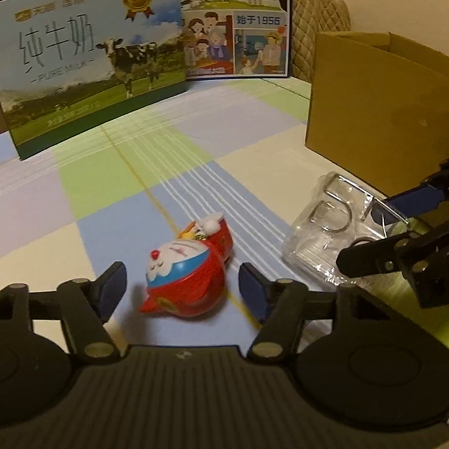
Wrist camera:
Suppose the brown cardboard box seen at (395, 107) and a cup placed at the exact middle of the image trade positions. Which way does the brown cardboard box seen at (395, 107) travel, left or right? left
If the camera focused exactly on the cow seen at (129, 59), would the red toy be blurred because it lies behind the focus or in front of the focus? in front of the focus
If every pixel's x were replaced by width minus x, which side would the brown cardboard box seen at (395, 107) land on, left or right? left
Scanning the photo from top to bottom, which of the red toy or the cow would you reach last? the red toy
